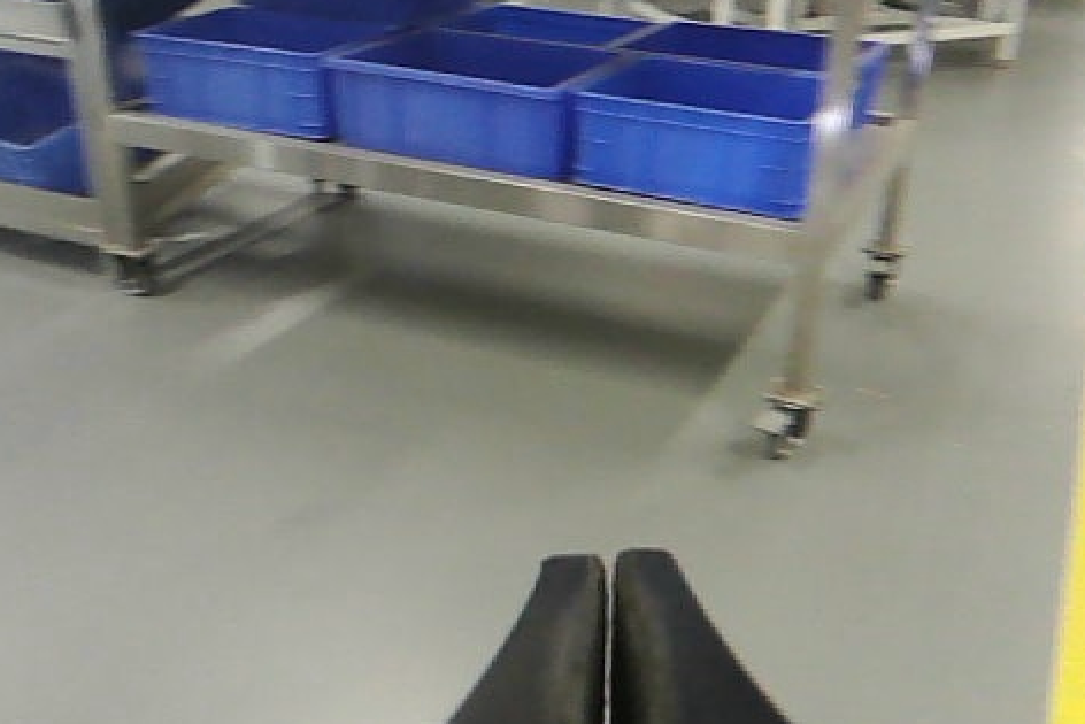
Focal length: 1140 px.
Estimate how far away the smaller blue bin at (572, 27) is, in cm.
266.4
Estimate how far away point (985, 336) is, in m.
2.40
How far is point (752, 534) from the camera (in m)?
1.75
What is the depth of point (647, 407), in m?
2.10
